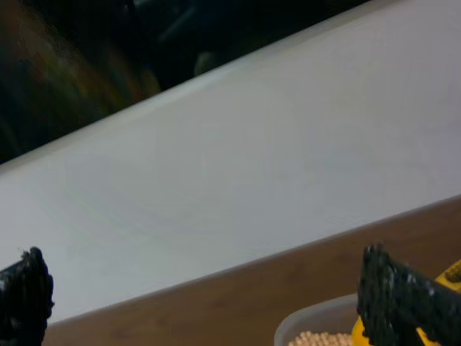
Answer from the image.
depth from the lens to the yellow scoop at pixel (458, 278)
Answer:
10.0 in
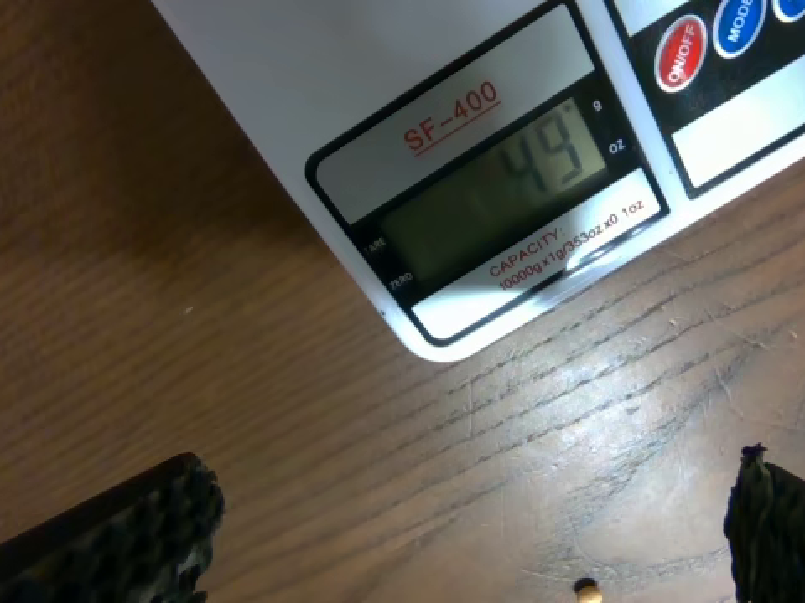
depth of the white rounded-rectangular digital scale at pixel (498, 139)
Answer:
4.8 in
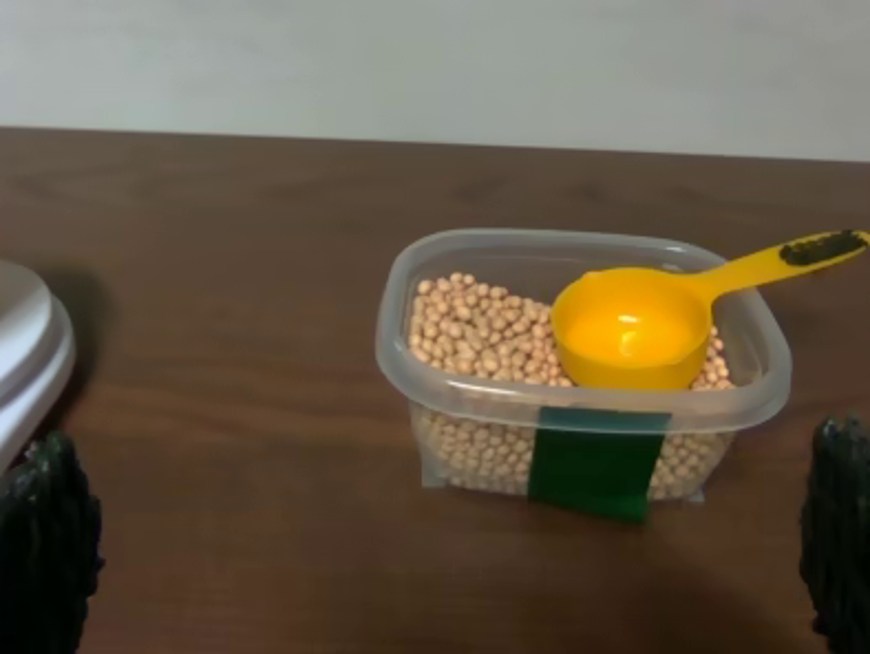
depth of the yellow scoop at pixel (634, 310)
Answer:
11.9 in
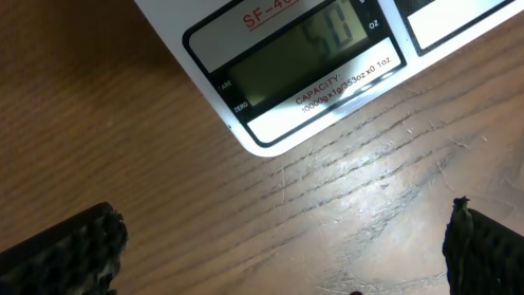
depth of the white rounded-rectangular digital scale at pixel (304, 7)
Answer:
4.9 in
